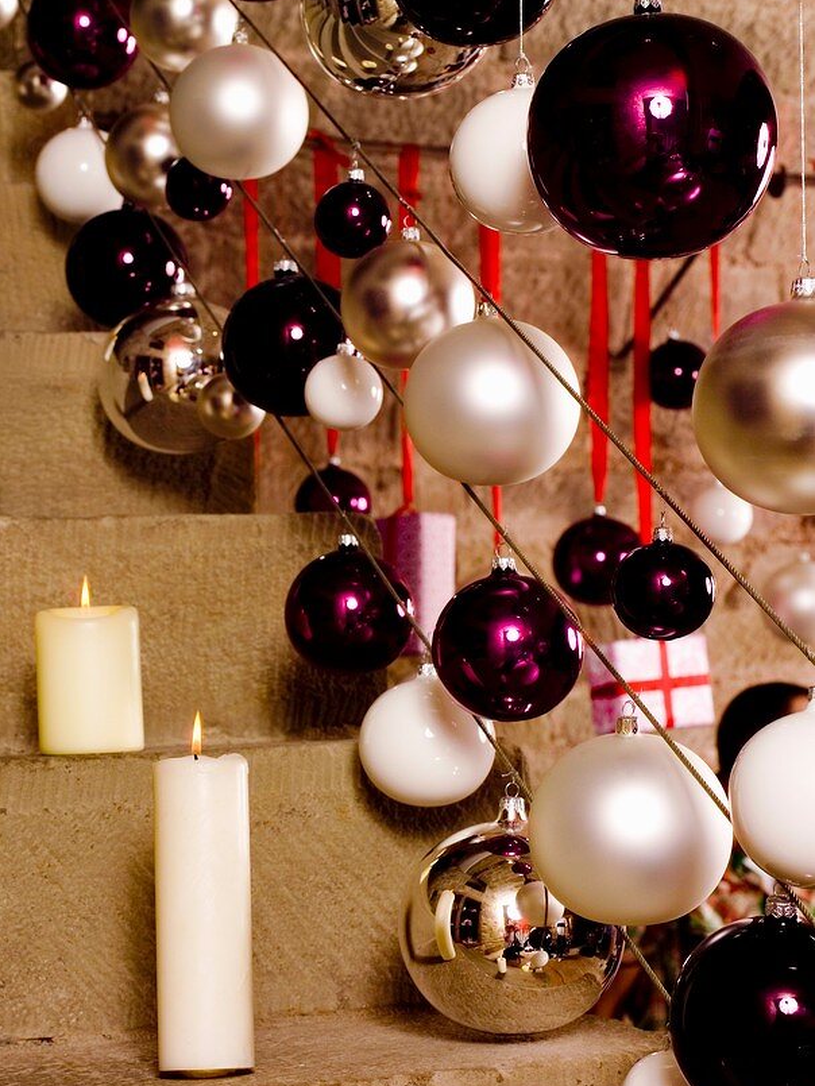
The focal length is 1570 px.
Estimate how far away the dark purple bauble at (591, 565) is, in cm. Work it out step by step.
Endpoints: (613, 517), (573, 600)
Real size ≈ 10.7 cm
Size in the image = √((613 − 573)² + (600 − 517)²) = 92 px
Distance from the camera = focal length × real size ÷ size in the image = 1570 × 10.7 ÷ 92 = 182.6 cm
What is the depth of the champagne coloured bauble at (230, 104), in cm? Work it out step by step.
Endpoints: (168, 110), (309, 110)
Real size ≈ 10.4 cm
Size in the image = 309 − 168 = 141 px
Distance from the camera = focal length × real size ÷ size in the image = 1570 × 10.4 ÷ 141 = 115.8 cm
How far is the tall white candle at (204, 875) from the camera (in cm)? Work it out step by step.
Endpoints: (200, 716), (207, 1077)
Real size ≈ 21.6 cm
Size in the image = √((207 − 200)² + (1077 − 716)²) = 361 px
Distance from the camera = focal length × real size ÷ size in the image = 1570 × 21.6 ÷ 361 = 93.9 cm
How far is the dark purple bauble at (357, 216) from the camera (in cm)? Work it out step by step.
Endpoints: (319, 241), (383, 196)
Real size ≈ 5.8 cm
Size in the image = √((383 − 319)² + (241 − 196)²) = 78 px
Distance from the camera = focal length × real size ÷ size in the image = 1570 × 5.8 ÷ 78 = 116.7 cm
